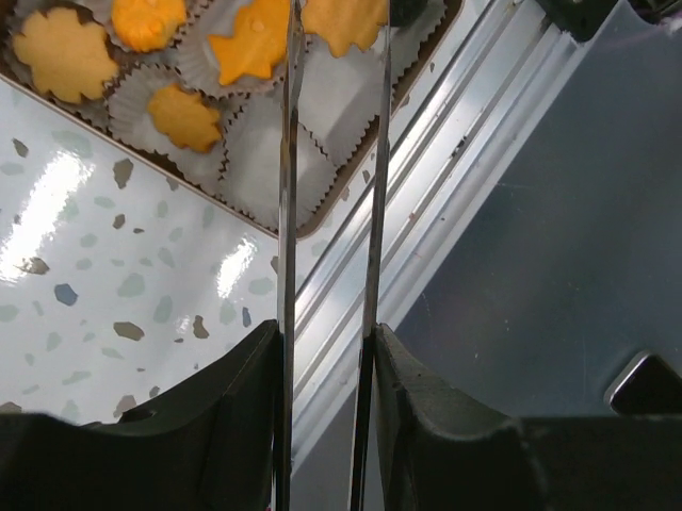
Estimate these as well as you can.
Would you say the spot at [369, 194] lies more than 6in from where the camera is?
yes
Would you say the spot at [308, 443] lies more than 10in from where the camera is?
yes
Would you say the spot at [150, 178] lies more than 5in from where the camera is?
yes
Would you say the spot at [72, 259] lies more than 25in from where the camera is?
no
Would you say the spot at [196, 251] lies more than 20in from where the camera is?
no
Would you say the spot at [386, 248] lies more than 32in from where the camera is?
no
